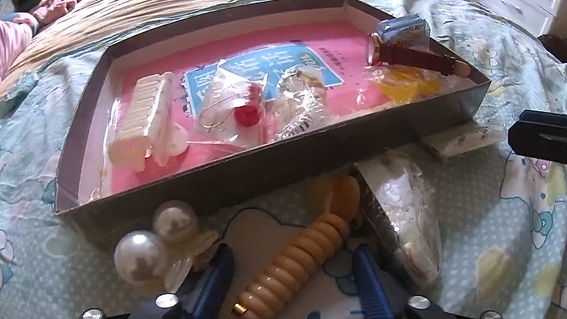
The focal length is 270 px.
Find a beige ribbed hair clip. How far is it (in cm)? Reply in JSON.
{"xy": [292, 261], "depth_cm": 10.6}
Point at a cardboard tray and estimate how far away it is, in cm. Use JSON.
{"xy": [223, 188], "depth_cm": 11.9}
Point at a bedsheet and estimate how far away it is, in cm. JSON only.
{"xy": [507, 240], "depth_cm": 11.0}
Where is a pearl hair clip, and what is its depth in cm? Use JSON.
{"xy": [159, 248], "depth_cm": 9.2}
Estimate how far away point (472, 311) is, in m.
0.09
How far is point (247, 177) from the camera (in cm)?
12.0
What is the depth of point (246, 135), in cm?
15.2
